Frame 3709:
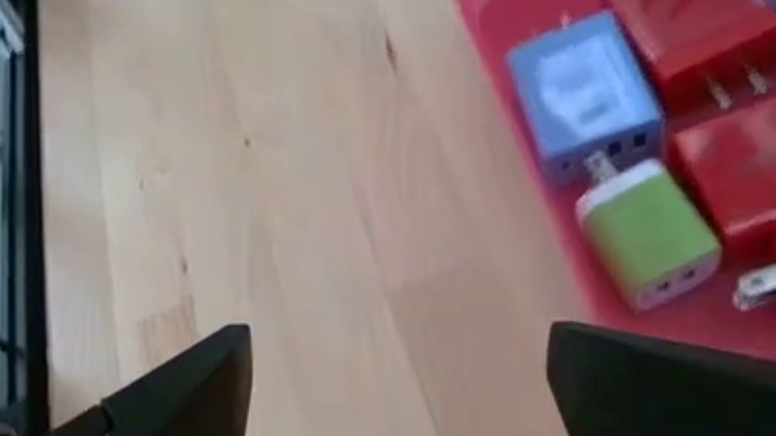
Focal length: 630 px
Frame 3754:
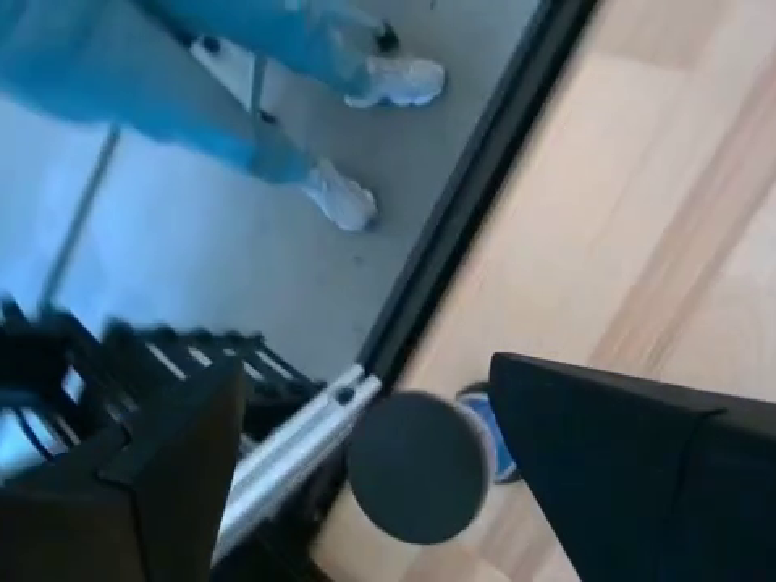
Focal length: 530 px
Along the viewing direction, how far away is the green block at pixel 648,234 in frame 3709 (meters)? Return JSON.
{"answer_m": 0.208}

